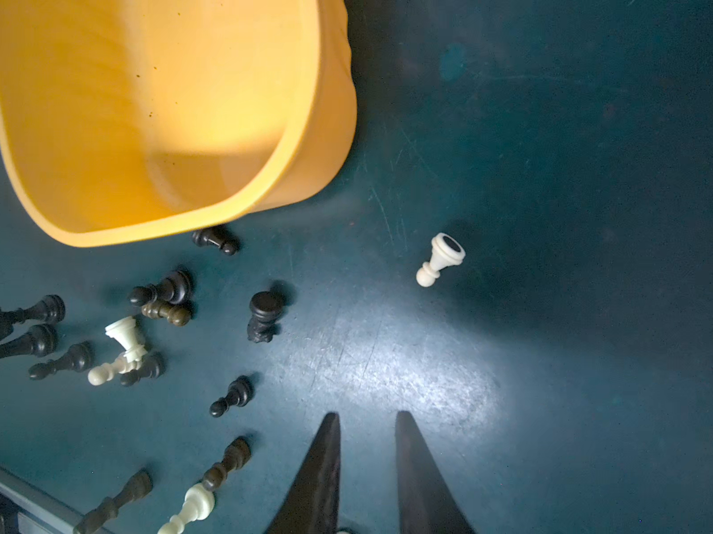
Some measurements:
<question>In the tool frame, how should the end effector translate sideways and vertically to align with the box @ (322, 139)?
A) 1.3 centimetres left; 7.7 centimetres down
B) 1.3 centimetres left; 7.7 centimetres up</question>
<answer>B</answer>
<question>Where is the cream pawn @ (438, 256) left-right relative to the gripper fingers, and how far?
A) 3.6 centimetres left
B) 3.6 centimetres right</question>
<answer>B</answer>
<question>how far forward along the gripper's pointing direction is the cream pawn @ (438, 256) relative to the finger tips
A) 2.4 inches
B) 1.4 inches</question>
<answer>A</answer>
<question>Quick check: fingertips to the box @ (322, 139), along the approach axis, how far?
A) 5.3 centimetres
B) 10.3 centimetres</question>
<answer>A</answer>
